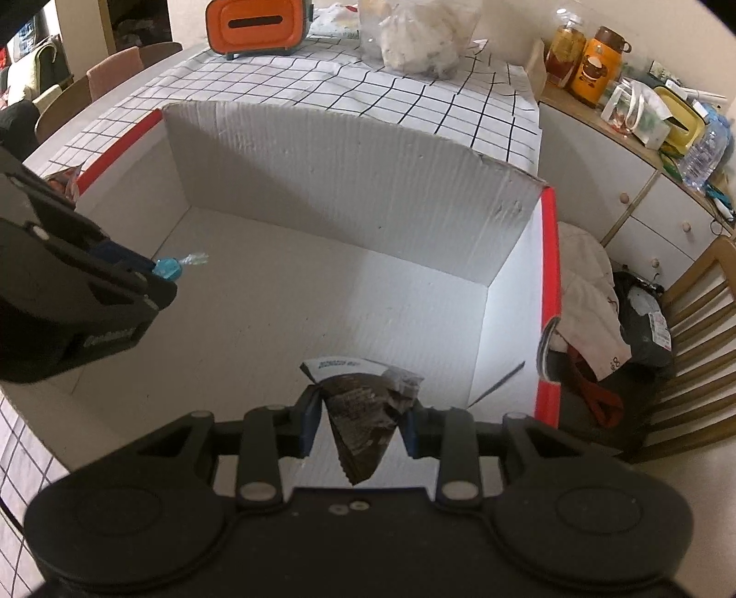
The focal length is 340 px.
**please estimate depth for the spot at pixel column 258, row 46
A) 7.8 inches
B) 12.0 inches
C) 5.1 inches
D) 18.5 inches**
D) 18.5 inches

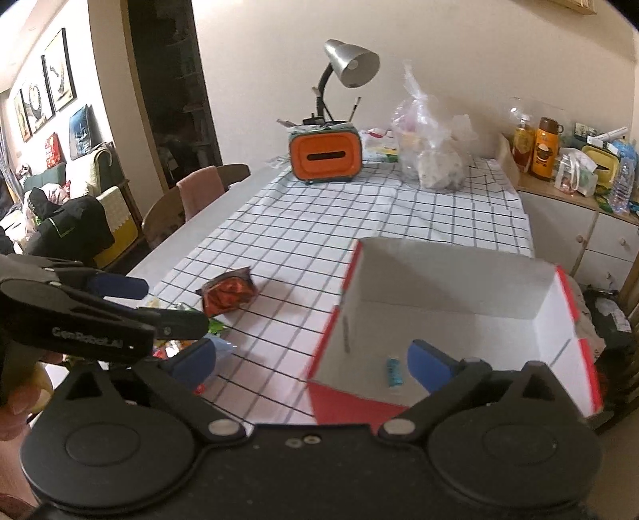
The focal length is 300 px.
**please estimate depth for the spot at pixel column 257, row 75
A) 19.9 inches
B) 9.6 inches
C) 85.4 inches
D) 41.2 inches**
D) 41.2 inches

